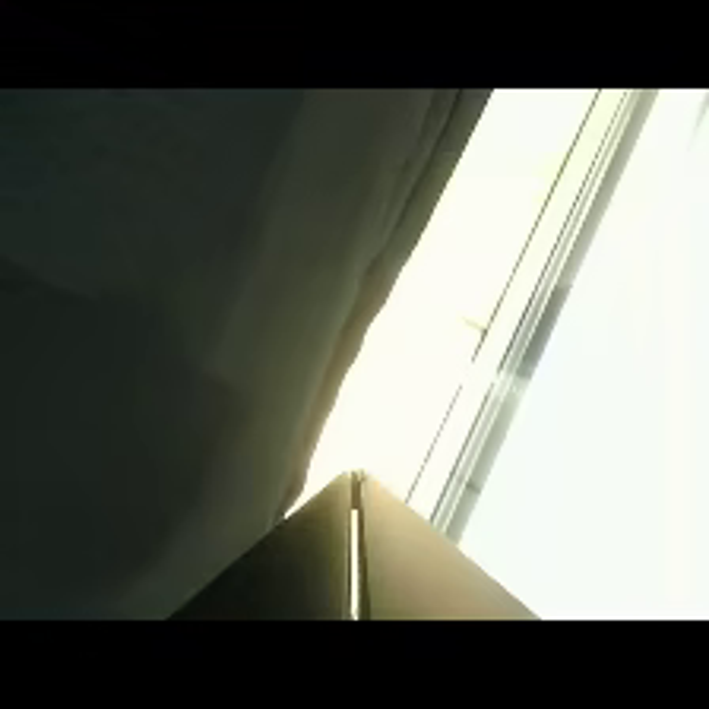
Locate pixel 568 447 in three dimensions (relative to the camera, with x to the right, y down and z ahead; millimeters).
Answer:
(99, 34, 317)

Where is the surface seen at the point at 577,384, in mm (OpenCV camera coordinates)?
(103, 7, 318)

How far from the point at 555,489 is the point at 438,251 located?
0.369 ft

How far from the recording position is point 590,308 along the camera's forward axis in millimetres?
319

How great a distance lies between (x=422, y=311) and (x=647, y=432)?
0.410ft

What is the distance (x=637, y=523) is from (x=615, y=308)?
0.309ft

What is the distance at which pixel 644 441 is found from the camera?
1.085 ft

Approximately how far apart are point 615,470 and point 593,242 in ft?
0.32

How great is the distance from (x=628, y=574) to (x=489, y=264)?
0.493ft

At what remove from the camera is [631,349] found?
12.91 inches

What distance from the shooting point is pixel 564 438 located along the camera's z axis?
0.32m

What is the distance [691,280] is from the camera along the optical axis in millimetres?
339

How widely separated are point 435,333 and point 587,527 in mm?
111

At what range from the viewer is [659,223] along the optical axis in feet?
1.09

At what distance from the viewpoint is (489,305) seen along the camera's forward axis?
0.975ft

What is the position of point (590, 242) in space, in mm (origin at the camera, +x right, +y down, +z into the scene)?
(108, -52, 317)

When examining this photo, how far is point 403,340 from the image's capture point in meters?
0.28

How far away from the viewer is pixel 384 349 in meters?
0.28
